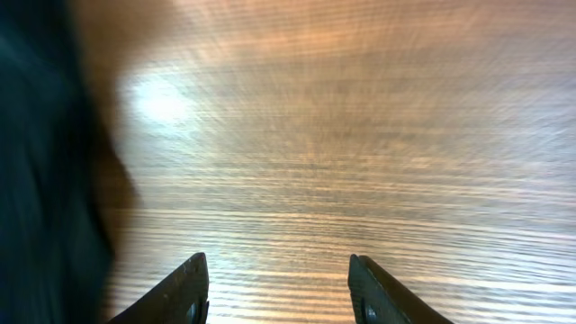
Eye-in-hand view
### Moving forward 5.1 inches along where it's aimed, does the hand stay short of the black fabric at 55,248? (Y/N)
N

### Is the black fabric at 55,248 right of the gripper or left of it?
From the hand's current position, the black fabric at 55,248 is to the left.

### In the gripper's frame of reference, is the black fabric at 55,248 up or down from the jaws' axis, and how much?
The up/down move of the end effector in its own frame that lines it up with the black fabric at 55,248 is 1.9 inches down.

